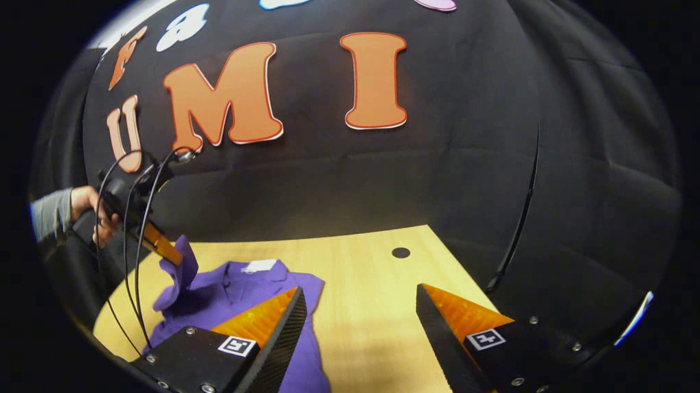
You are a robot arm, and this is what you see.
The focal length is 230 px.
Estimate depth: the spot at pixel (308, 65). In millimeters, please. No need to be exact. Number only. 428
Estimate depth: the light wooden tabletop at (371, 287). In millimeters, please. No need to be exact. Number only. 499
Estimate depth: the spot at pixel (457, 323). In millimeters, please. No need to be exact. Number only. 84
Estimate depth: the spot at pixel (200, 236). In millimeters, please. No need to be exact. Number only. 690
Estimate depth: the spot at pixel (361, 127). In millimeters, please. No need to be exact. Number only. 535
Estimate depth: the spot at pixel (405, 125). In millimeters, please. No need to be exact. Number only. 543
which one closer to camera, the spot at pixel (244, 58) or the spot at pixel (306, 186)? spot at pixel (244, 58)
